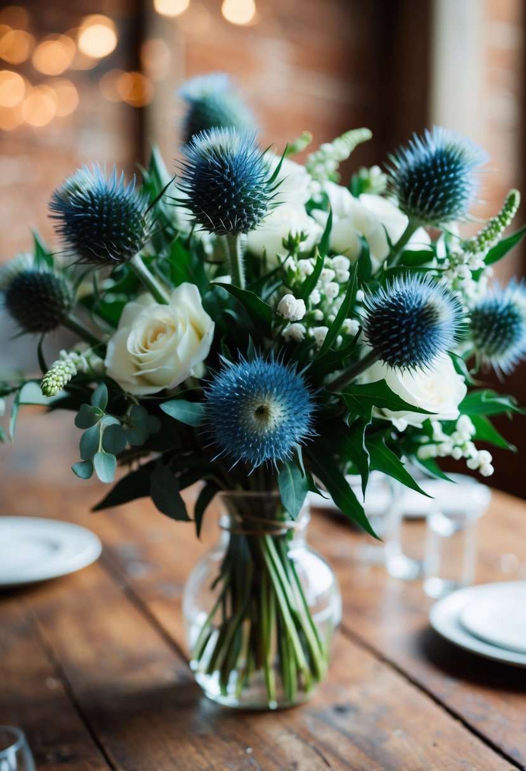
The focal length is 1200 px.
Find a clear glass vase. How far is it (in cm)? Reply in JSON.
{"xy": [260, 607], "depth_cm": 96.6}
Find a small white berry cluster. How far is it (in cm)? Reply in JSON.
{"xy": [317, 300], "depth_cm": 89.9}
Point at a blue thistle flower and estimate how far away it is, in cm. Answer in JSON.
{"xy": [258, 410], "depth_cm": 82.8}
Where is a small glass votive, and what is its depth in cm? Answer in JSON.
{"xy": [453, 541], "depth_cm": 127.8}
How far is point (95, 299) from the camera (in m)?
0.995
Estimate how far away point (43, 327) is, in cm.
96.9
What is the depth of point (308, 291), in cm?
89.0
